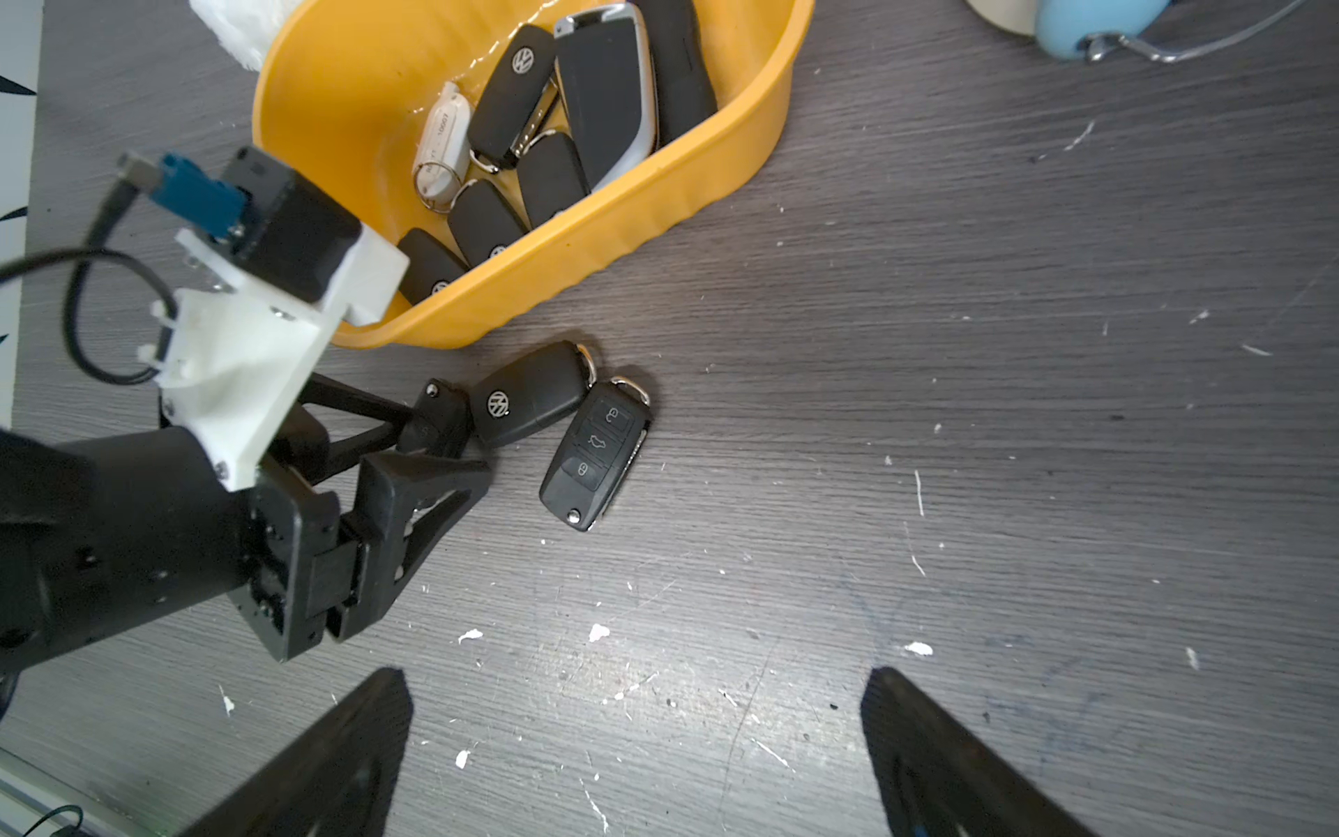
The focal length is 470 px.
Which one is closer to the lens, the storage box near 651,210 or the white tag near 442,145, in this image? The storage box
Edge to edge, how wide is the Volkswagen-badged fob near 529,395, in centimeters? 3.5 centimeters
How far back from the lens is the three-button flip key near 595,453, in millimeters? 214 millimeters
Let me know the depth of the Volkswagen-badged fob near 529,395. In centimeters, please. 22.8 centimeters
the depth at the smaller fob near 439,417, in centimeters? 24.0 centimeters
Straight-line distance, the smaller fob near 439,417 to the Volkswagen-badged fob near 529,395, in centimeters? 5.1 centimeters
